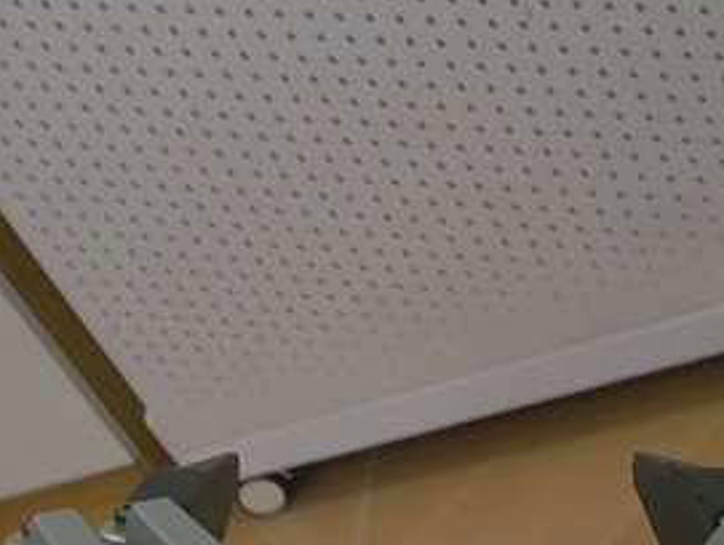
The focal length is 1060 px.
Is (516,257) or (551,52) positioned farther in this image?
(516,257)

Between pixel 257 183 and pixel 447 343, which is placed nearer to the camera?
pixel 257 183

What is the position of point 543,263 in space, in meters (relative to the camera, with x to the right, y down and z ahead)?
(0.126, -0.006, 0.731)

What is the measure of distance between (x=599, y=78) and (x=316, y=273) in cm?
24.4

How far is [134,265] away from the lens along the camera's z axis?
0.775m

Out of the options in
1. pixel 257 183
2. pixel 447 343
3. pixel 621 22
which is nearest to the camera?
pixel 621 22

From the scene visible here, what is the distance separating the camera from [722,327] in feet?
2.433

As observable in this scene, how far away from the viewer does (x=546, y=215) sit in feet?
2.325

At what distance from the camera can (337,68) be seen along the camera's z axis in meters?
0.663

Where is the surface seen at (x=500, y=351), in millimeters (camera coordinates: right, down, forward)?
(102, 59, 782)

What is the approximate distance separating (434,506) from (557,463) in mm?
105

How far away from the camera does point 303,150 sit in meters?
0.701

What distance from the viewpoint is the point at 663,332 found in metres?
0.750

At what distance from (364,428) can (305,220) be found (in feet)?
0.648

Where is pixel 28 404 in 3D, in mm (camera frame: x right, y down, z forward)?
(-289, 114, 919)

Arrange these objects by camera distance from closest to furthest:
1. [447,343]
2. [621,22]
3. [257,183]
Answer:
[621,22]
[257,183]
[447,343]

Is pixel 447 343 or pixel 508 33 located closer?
pixel 508 33

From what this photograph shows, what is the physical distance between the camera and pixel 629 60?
636mm

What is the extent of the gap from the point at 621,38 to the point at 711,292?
20.4cm

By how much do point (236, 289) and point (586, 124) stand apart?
0.281 m

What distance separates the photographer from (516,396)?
80.0cm

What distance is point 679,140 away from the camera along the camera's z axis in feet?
2.177

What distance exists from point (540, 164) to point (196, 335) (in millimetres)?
296
